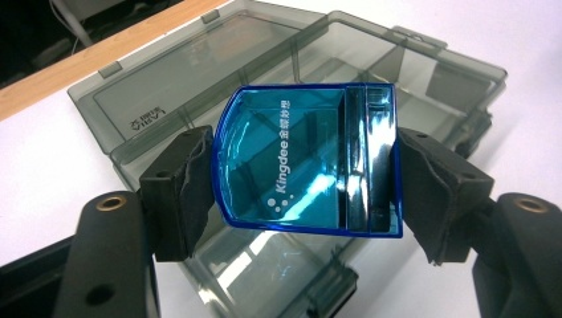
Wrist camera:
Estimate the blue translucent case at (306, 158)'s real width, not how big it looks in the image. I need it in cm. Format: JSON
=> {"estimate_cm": 6.2}
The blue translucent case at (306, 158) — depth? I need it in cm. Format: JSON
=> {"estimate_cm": 9.8}
